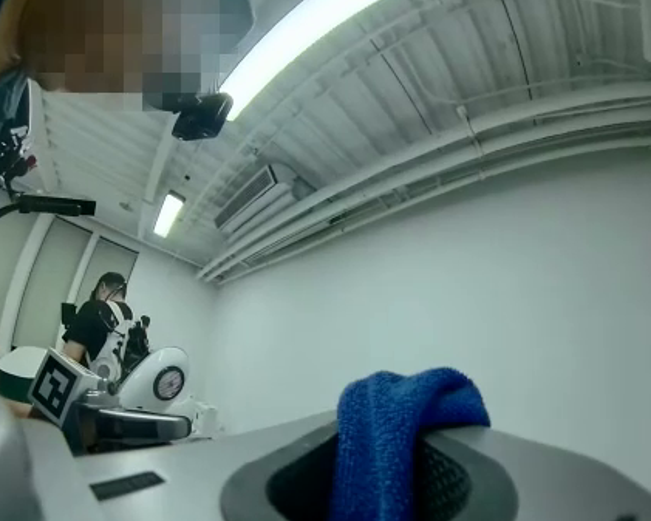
How far does the point at (260, 405) lie from the point of view of this shot?
a: 6.8 ft
b: 13.9 ft
a
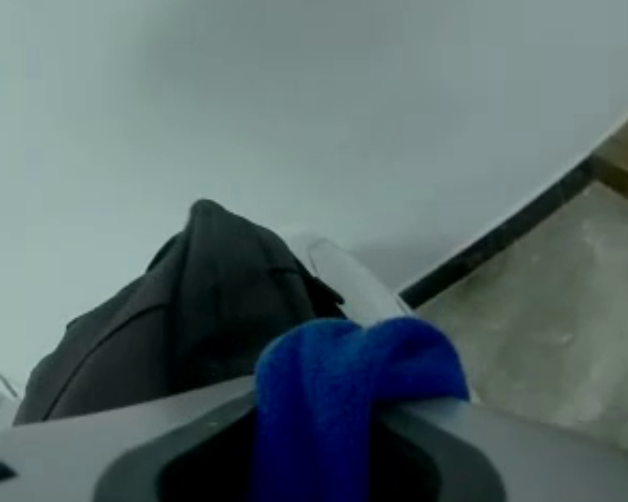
How far does the point at (513, 67) lie from the point of view of this shot?
a: 3.7 ft
b: 1.7 ft
b
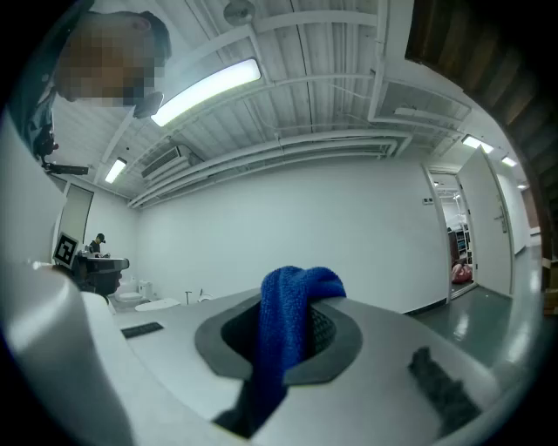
How far does the cloth at (292, 327) lie from the point of view of this shot?
a: 0.2 ft
b: 0.4 ft
a
